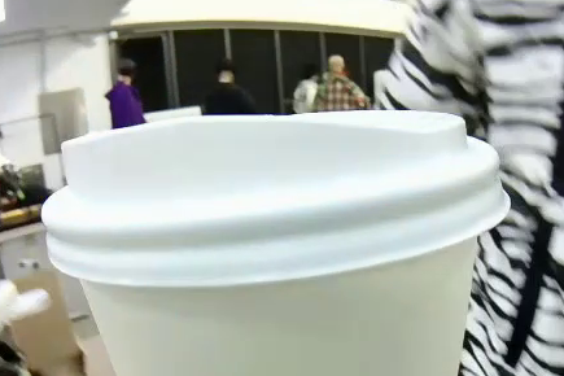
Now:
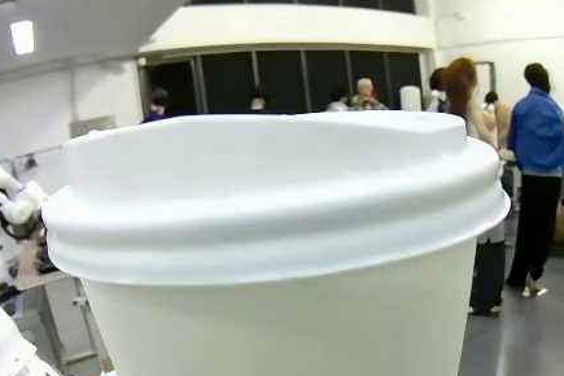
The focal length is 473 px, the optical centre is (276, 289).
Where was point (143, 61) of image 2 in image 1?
[114, 35]
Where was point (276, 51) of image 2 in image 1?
[250, 29]
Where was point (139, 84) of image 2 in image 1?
[109, 58]
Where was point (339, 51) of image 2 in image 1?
[313, 32]
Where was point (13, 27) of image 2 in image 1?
out of view
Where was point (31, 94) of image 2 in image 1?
[1, 64]
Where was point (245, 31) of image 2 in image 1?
[219, 8]
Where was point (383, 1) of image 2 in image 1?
out of view
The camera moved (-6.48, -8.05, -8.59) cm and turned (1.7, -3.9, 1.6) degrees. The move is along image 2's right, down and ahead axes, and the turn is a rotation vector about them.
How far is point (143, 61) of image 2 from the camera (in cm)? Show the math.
Same point in image 1: (114, 35)
Lens distortion: too large to triangulate
Depth: about 557.9 cm
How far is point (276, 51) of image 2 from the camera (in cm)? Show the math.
Same point in image 1: (250, 29)
Lens distortion: too large to triangulate
Depth: about 593.0 cm
